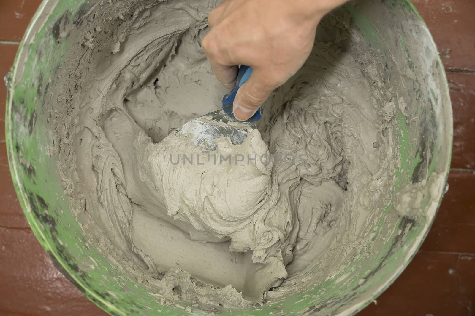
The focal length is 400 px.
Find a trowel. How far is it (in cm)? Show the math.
Pixel: (224, 116)
Edge pixels: (196, 144), (251, 72)
Span in pixels = sqrt((251 - 196)^2 + (144 - 72)^2) = 91 px
Actual span: about 8.9 cm
Depth = focal length * actual span / span in pixels = 400 * 8.9 / 91 = 39.1 cm
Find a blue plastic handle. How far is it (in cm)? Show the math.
Pixel: (232, 94)
Edge pixels: (238, 120), (241, 65)
Span in pixels = sqrt((241 - 238)^2 + (120 - 65)^2) = 55 px
Actual span: about 5.1 cm
Depth = focal length * actual span / span in pixels = 400 * 5.1 / 55 = 37.1 cm
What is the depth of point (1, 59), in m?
0.45
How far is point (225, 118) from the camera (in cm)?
39.4
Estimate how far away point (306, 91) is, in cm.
41.8
